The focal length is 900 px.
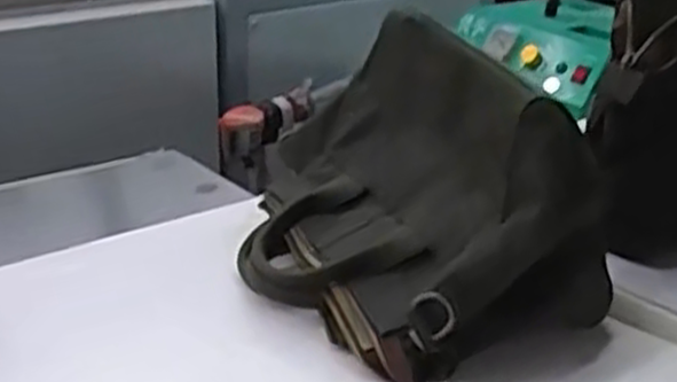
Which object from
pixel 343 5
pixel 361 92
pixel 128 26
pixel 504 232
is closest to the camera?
pixel 504 232

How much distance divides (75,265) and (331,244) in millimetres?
205

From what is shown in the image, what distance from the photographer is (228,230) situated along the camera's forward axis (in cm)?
78.7

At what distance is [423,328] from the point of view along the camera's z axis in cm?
56.1

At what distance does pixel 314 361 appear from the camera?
589 millimetres

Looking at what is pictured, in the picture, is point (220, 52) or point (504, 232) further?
point (220, 52)

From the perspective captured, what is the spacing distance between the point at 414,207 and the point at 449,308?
0.136 meters

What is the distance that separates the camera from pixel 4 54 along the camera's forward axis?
1130mm

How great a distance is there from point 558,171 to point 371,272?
0.516 feet

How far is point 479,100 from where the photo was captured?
0.636m

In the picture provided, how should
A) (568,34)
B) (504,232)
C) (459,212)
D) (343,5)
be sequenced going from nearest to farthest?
(504,232), (459,212), (568,34), (343,5)

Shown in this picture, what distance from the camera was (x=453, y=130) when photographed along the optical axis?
0.661 meters

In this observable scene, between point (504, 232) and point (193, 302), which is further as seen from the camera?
point (193, 302)

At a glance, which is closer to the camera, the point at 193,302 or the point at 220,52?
the point at 193,302

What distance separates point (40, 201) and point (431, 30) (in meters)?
0.441

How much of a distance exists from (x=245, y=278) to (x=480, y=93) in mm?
223

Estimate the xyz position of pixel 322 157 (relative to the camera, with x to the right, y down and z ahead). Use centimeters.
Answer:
(-1.4, -2.9, 78.5)

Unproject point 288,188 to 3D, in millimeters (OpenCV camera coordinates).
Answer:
(-45, -2, 802)

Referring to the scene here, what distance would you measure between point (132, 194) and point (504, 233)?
1.638 feet

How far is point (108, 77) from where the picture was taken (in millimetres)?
1226

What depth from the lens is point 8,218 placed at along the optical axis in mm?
881

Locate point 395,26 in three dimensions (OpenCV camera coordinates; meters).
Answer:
(0.046, -0.132, 0.726)

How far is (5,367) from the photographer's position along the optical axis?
0.580 meters
